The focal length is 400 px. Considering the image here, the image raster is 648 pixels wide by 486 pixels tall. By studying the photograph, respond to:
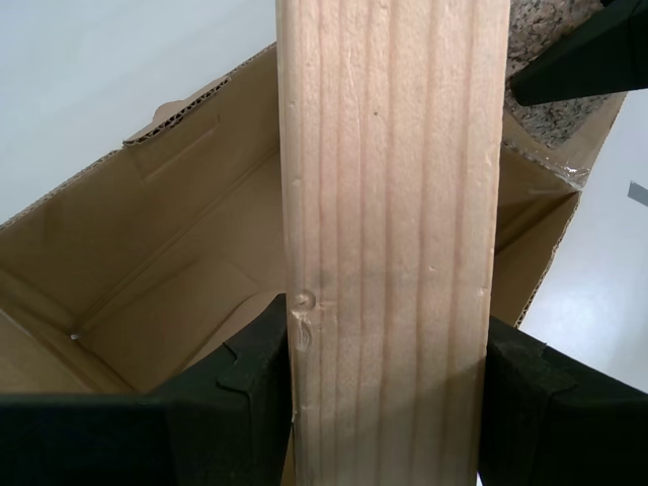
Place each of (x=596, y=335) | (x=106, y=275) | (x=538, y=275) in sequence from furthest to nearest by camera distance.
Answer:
(x=596, y=335) > (x=106, y=275) > (x=538, y=275)

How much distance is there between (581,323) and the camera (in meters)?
0.319

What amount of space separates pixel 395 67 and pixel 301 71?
0.050ft

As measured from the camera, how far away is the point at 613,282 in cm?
34.1

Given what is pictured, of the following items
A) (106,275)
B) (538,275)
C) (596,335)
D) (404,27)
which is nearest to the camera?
(404,27)

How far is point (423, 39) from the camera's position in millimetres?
62

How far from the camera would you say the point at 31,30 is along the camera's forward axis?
1.145 feet

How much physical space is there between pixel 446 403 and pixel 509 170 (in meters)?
0.208

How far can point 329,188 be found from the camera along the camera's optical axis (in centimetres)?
6.7

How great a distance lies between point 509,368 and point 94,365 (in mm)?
230

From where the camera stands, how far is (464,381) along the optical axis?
7.2 centimetres

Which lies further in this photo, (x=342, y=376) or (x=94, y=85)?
(x=94, y=85)

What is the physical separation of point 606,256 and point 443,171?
14.45 inches

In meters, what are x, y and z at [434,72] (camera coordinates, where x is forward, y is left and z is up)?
(0.063, -0.017, 0.028)

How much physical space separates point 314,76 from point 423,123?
0.019 m

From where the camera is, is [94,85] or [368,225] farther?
[94,85]

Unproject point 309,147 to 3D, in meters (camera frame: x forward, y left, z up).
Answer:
(0.065, 0.004, 0.017)

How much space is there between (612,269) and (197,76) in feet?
1.341

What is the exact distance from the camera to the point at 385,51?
0.063 metres

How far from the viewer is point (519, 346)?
73 mm

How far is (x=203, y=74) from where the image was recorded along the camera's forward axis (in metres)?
0.361

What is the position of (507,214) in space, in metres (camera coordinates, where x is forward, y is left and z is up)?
(0.272, -0.121, 0.024)

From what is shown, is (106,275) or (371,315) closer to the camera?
(371,315)
